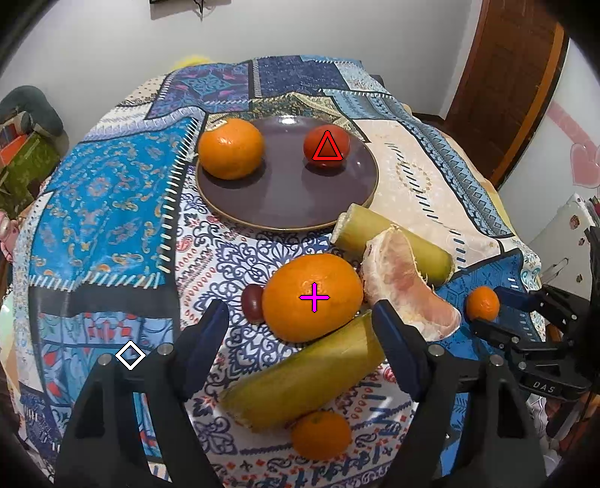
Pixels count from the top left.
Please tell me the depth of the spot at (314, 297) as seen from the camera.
approx. 11.9 cm
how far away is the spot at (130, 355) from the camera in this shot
approx. 11.5 cm
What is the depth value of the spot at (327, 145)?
approx. 21.8 cm
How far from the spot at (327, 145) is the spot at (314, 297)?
approx. 16.0 cm
